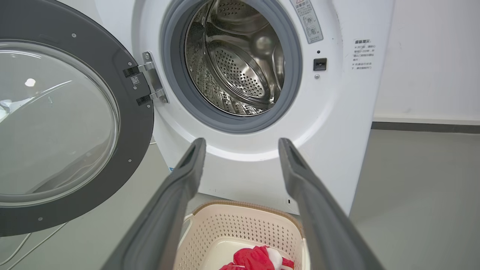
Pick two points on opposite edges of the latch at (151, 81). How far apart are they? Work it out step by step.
Physical span ≈ 11.8 cm
Edge pixels: (142, 54), (158, 98)
Apparent span = √((158 − 142)² + (98 − 54)²) = 47 px
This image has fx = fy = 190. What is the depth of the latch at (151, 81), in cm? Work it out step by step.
Depth = focal length × physical span ÷ apparent span = 190 × 11.8 ÷ 47 = 47.7 cm
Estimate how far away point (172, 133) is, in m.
0.59
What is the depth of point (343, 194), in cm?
47.5
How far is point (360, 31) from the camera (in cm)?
28.2
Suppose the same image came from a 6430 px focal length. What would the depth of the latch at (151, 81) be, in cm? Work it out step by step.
Depth = focal length × physical span ÷ apparent span = 6430 × 11.8 ÷ 47 = 1614.3 cm
